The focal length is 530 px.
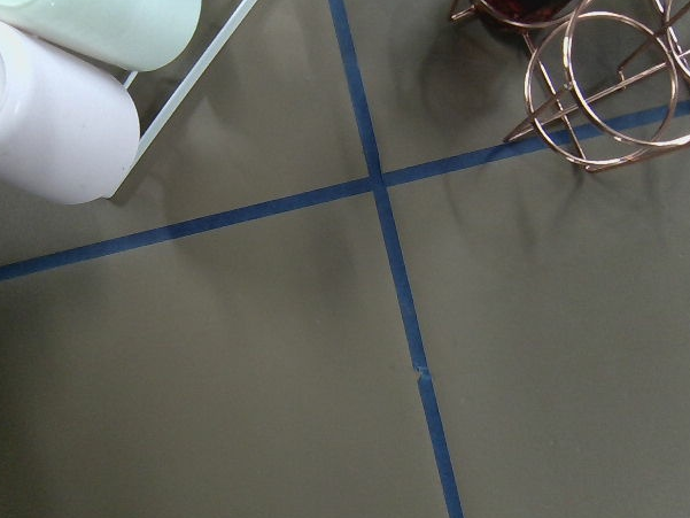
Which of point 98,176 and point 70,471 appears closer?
point 98,176

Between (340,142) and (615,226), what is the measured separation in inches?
7.71

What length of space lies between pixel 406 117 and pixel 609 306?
189mm

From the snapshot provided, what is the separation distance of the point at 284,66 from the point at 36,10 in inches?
6.95

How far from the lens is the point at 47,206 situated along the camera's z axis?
37.0 cm

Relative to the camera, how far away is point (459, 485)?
37.0 cm

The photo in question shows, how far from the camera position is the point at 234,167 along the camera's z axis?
1.206 ft

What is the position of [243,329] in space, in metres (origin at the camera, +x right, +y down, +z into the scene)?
(-0.070, 0.049, 0.370)

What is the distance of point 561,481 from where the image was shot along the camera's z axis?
1.211ft

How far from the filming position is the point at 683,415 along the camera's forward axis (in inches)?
14.44

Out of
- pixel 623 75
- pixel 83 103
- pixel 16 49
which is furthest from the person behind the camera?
pixel 623 75

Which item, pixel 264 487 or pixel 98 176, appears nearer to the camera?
pixel 98 176

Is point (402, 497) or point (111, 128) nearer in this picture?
point (111, 128)

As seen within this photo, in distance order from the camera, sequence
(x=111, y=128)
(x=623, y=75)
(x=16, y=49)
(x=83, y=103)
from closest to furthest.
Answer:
(x=16, y=49) < (x=83, y=103) < (x=111, y=128) < (x=623, y=75)

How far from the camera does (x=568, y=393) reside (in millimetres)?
368

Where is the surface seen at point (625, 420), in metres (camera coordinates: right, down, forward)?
(0.193, 0.112, 0.368)

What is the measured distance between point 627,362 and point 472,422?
11.4 cm

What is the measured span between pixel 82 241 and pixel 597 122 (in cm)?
32.8

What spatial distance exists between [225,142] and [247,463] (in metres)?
0.22

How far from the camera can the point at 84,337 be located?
37.2 cm

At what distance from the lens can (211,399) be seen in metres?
0.37

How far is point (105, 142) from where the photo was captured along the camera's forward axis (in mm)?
257

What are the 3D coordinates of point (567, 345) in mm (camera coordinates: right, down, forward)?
(153, 59, 367)
